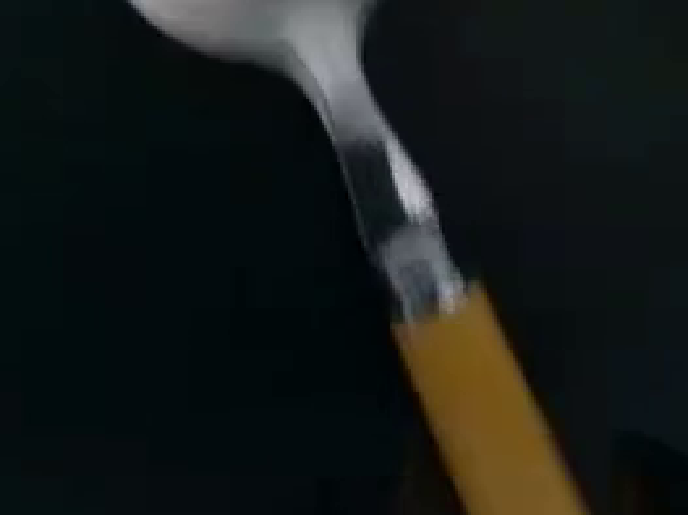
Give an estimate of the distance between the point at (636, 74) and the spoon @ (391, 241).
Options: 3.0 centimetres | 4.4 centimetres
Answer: 4.4 centimetres
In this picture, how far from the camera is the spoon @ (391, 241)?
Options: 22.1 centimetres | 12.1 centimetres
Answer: 12.1 centimetres
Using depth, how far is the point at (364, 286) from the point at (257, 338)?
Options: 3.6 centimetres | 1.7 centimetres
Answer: 1.7 centimetres
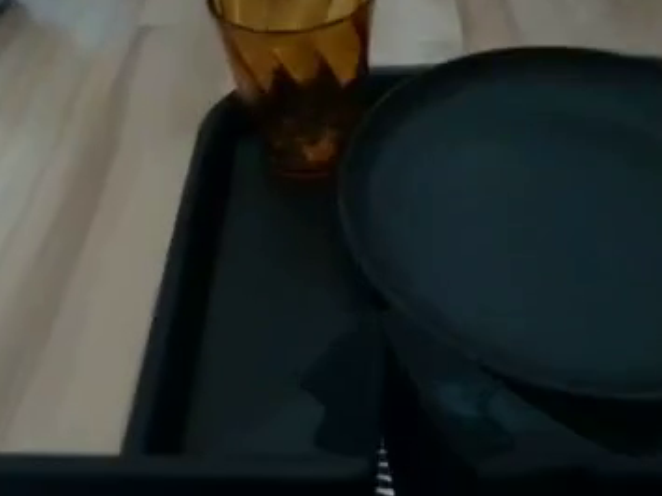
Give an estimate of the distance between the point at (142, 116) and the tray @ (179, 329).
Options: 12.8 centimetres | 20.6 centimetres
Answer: 20.6 centimetres
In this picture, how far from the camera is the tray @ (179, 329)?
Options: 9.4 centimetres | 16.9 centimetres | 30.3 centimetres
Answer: 30.3 centimetres
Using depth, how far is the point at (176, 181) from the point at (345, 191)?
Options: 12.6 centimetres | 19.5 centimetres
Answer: 12.6 centimetres
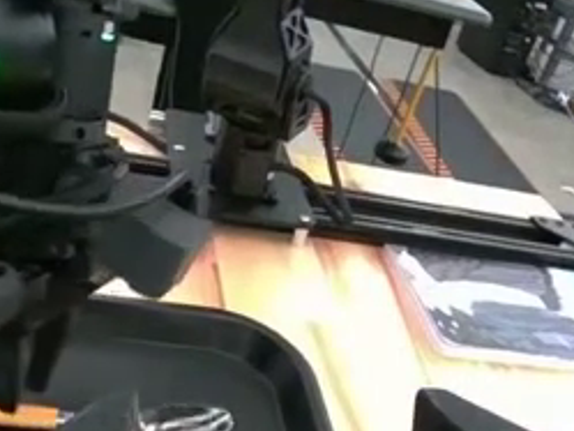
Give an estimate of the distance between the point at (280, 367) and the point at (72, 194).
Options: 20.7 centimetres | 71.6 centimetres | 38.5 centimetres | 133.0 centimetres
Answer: 20.7 centimetres
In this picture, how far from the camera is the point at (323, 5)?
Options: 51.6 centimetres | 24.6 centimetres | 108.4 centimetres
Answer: 108.4 centimetres
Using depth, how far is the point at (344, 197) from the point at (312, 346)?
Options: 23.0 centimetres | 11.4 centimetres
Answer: 23.0 centimetres
